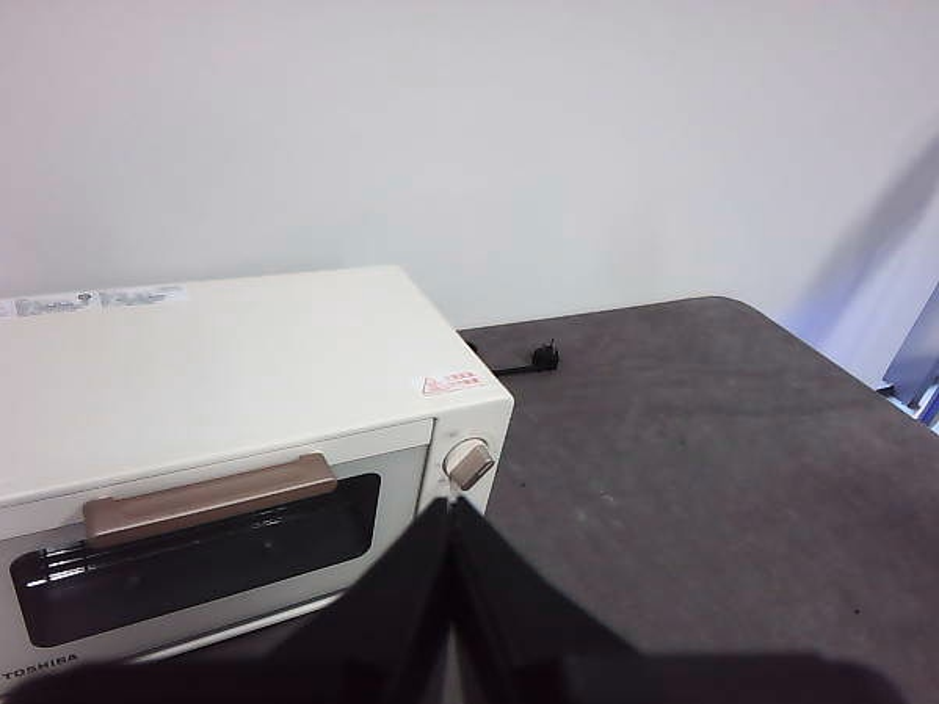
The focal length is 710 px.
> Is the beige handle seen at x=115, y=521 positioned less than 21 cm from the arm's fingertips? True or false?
false
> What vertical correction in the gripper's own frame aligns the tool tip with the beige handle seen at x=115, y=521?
down by 13.1 cm
